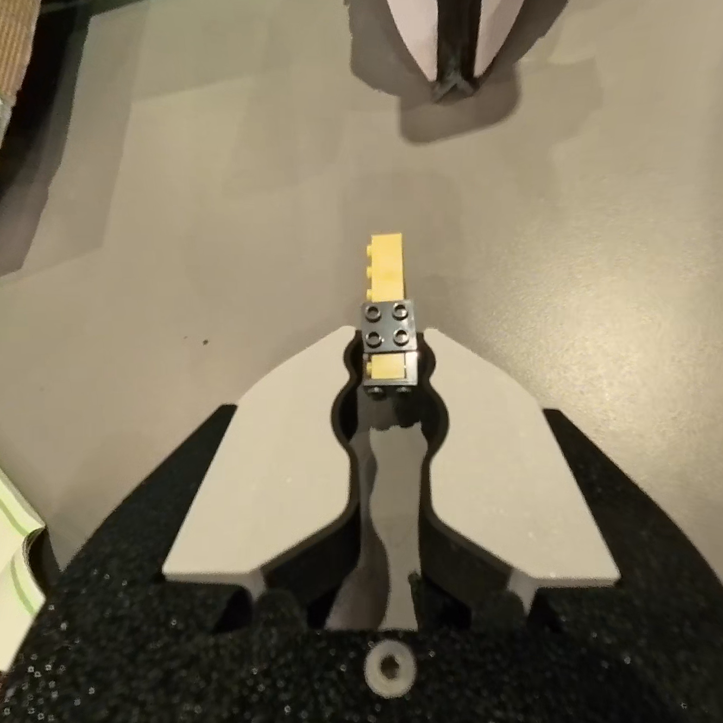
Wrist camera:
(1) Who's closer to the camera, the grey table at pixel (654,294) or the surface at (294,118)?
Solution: The nearer one is the grey table at pixel (654,294).
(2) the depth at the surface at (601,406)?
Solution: Roughly 12.5 centimeters from the viewpoint.
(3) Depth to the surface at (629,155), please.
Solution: Close to 14.7 centimeters.
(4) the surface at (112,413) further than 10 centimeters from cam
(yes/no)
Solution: Yes
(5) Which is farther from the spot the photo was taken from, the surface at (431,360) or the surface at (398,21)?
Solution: That would be the surface at (398,21).
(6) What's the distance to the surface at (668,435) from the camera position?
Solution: I'd estimate 11.6 centimeters.
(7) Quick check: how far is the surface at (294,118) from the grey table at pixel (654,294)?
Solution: roughly 17.4 centimeters
